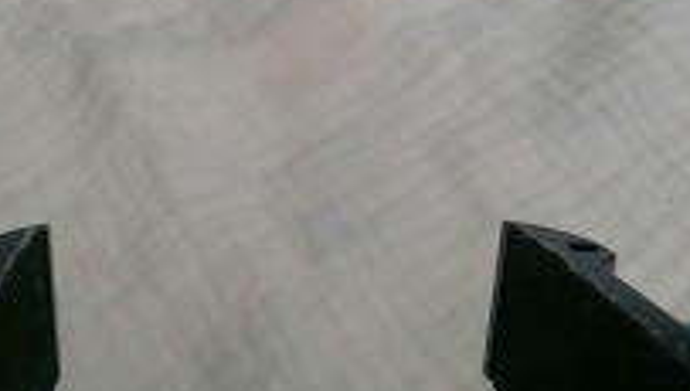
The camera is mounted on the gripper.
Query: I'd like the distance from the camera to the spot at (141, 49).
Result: around 22.4 cm
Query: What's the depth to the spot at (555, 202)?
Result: around 19.2 cm
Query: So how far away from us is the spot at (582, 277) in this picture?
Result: around 8.9 cm
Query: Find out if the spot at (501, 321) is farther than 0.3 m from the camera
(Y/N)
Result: N
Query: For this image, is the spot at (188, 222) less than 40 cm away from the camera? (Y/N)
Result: Y
